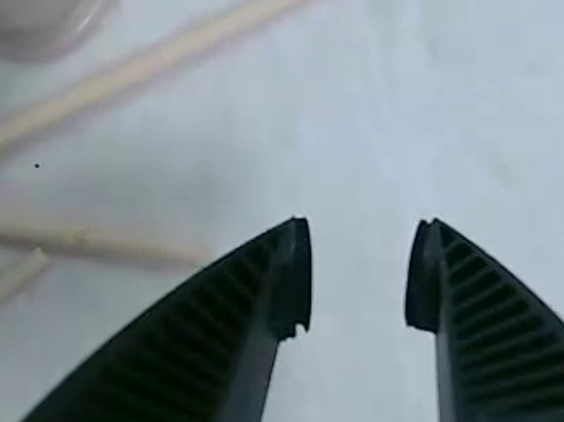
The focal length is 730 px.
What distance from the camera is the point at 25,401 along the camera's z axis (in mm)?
186

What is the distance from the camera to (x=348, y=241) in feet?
0.62

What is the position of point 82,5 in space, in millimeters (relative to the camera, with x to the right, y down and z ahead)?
(-48, -50, 182)

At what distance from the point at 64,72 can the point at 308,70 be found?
0.06 metres

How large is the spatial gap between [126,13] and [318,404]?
11.0cm

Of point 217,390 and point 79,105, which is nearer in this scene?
point 217,390

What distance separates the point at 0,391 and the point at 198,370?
10.6 centimetres

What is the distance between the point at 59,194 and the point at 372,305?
8.2 centimetres

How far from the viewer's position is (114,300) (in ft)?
0.61

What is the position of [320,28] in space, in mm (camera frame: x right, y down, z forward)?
(10, -48, 190)

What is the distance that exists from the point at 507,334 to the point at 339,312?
0.294 feet

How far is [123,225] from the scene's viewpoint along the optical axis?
188mm

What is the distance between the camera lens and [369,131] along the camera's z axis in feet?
0.62

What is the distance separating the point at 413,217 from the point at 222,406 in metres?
0.11

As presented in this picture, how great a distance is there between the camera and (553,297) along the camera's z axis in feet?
0.62

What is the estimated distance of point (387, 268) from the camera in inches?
7.45

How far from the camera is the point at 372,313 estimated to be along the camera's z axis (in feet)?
0.62

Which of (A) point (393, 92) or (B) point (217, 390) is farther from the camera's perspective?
(A) point (393, 92)

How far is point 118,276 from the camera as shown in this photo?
18.7 cm

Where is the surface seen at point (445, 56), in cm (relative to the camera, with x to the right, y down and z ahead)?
(4.4, -4.1, 19.1)

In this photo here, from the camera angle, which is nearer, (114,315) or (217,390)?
(217,390)
